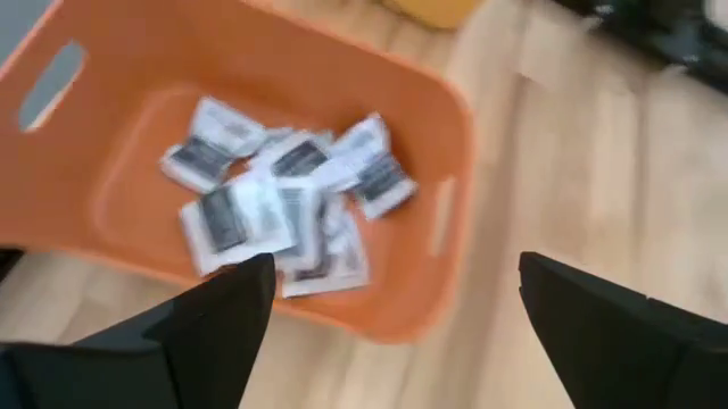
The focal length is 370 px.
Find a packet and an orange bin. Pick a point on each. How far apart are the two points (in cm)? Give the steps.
Packet: at (233, 220), depth ~ 20.7 cm
Orange bin: at (92, 202), depth ~ 19.8 cm
Offset in the image plane ~ 7.4 cm
Depth offset = 20.7 - 19.8 = 0.9 cm
Distance = sqrt(offset in the image plane**2 + depth offset**2) = sqrt(7.4**2 + 0.9**2) = 7.5 cm
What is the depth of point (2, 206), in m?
0.141
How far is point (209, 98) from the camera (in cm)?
23.5
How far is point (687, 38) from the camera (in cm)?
37.3
